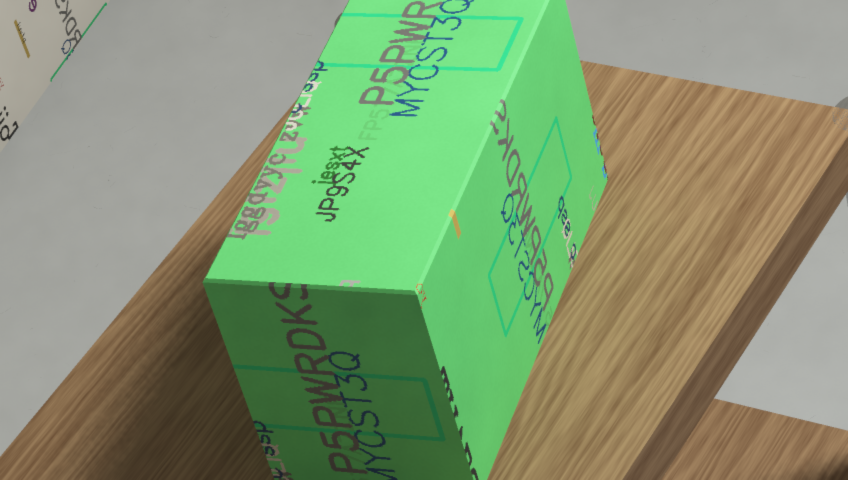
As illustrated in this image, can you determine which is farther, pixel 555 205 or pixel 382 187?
pixel 555 205

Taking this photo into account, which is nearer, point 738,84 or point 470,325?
point 470,325

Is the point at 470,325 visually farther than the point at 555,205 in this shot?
No

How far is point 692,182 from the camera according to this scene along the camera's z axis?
35.10 inches

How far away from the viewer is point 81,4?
2.033 m

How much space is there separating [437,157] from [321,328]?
56 millimetres

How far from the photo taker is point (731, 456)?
1004 mm

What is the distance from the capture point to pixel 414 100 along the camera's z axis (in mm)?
824

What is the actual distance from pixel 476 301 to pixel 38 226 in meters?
1.123

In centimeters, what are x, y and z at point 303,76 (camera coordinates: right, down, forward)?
(-7.6, -10.4, 195.3)

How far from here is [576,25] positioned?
6.331 feet

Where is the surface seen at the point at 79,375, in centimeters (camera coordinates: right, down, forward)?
(-9.9, 3.9, 88.8)

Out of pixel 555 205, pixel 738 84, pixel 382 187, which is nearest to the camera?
pixel 382 187

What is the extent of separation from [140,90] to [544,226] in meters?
1.154

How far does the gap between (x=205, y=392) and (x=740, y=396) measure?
0.817 metres

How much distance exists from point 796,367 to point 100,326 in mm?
421

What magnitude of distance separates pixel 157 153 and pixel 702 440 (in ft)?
3.144

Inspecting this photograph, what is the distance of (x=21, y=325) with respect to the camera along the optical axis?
72.11 inches

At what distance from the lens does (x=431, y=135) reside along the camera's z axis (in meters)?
0.812

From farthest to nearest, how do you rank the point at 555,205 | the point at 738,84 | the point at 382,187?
1. the point at 738,84
2. the point at 555,205
3. the point at 382,187

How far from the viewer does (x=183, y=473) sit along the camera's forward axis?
848mm

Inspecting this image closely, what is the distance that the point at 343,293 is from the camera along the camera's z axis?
775 millimetres

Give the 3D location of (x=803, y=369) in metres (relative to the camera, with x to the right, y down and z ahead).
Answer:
(0.204, 0.070, 1.657)
